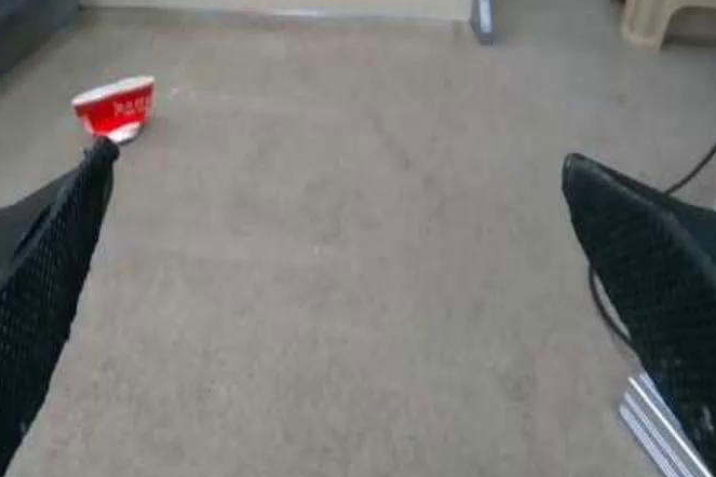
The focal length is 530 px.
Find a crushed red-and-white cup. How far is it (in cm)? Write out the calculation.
Location: (113, 110)
Edge pixels: (83, 124), (151, 101)
Size in the image = √((151 − 83)² + (124 − 101)²) = 72 px
True size ≈ 13.5 cm
Distance from the camera = focal length × true size / size in the image = 530 × 13.5 / 72 = 99.4 cm
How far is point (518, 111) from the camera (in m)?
1.098
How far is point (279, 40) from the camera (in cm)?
138.8
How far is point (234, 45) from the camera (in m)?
1.373
